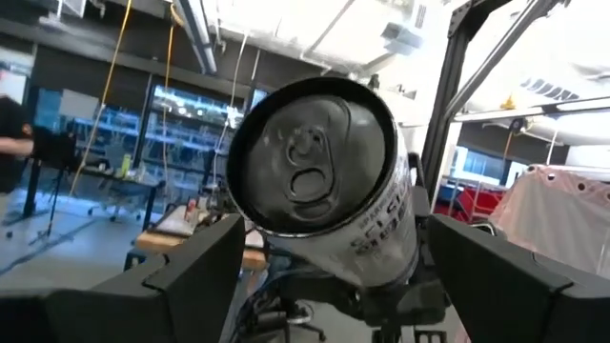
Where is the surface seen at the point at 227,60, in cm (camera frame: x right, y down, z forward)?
(-89.5, -126.5, 340.3)

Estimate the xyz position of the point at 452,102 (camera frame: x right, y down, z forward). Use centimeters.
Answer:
(27.9, -14.0, 59.3)

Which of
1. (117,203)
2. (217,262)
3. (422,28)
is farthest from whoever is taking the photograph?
(117,203)

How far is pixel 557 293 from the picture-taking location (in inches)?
2.25

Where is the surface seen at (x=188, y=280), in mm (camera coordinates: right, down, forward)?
(-26, 23, 67)

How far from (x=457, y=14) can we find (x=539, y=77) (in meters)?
2.42

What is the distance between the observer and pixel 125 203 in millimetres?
3340

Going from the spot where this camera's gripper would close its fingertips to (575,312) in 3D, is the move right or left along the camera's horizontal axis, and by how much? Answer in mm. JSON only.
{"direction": "right", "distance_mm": 37}

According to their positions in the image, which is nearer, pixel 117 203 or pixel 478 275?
pixel 478 275

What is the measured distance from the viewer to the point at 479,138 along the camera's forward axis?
138.98 inches

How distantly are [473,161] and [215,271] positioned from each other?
3946 millimetres

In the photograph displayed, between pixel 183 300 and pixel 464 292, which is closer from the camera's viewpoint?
pixel 183 300

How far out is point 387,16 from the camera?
2147 mm

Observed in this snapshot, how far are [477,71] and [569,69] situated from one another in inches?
104.81

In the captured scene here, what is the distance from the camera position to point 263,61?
3.44 meters

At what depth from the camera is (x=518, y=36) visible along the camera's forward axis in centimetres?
48.0

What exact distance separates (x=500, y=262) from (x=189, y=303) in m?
0.07

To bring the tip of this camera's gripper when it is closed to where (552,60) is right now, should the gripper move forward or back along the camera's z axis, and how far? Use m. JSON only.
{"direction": "forward", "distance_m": 2.280}

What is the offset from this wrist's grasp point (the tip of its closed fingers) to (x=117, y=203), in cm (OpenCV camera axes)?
(-208.4, 29.4, 322.1)

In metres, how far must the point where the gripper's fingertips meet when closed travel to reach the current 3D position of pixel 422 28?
2.32

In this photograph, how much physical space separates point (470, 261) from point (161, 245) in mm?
1785

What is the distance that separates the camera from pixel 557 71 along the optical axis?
240.6cm

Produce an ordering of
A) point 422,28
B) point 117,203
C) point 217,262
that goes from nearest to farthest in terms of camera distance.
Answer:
point 217,262 → point 422,28 → point 117,203

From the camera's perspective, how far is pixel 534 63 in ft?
7.79

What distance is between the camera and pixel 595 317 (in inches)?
2.00

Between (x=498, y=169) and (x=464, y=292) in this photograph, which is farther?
(x=498, y=169)
